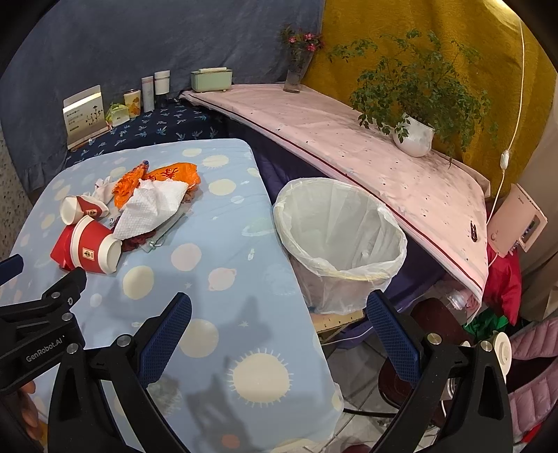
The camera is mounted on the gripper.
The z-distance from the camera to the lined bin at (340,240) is 53.4 cm.
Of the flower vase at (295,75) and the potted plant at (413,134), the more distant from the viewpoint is the flower vase.
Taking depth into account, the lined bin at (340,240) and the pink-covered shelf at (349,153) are 23.0 cm apart.
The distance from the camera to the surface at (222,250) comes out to 30.9 cm.
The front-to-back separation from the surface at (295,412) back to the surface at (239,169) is 27.7 cm.
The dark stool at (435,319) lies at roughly 55.5 cm from the camera.
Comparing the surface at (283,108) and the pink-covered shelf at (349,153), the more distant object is the surface at (283,108).
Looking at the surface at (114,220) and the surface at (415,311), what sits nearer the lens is the surface at (114,220).
